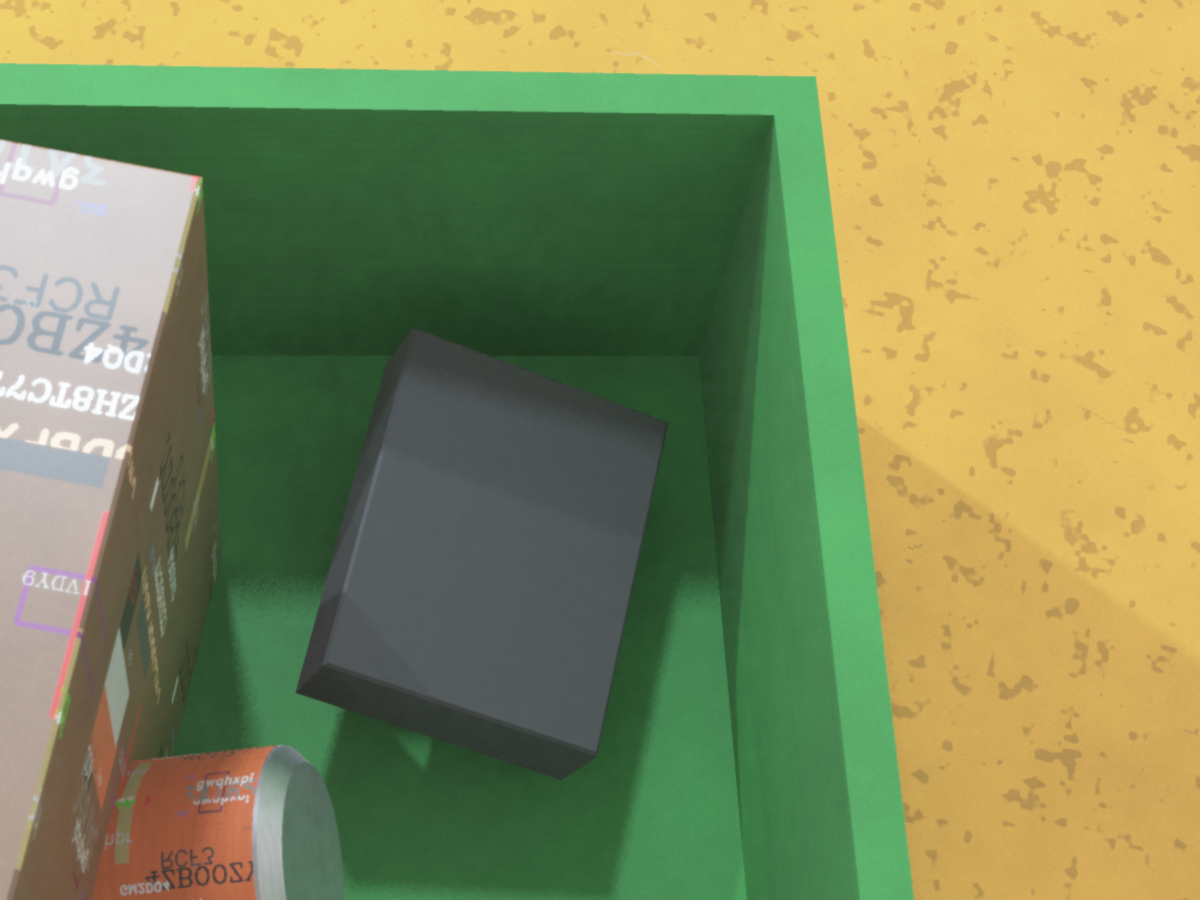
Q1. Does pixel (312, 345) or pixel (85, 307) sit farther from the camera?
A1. pixel (312, 345)

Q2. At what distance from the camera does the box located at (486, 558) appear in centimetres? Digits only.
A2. 59.3

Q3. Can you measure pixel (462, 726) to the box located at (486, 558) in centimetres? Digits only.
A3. 4.0

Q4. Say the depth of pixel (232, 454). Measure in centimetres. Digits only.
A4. 65.0

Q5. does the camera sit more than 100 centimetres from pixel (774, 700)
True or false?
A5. false

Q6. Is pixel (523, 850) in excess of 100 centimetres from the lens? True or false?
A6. false

